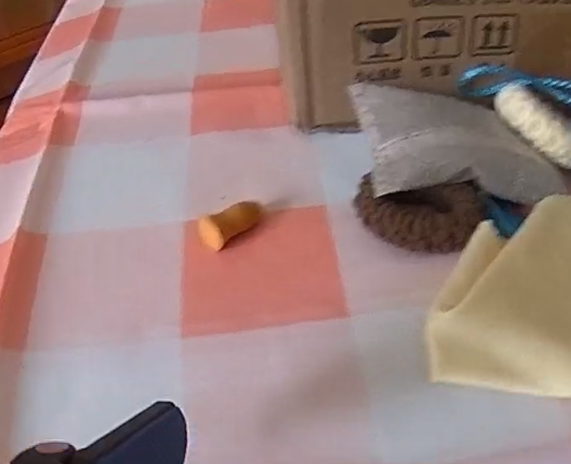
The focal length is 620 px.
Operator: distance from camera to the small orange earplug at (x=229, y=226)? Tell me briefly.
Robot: The estimated depth of the small orange earplug at (x=229, y=226) from the camera is 21.9 centimeters.
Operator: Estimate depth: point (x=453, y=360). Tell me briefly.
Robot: Point (x=453, y=360) appears at a camera distance of 16.9 centimeters.
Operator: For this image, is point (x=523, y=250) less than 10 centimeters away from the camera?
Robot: no
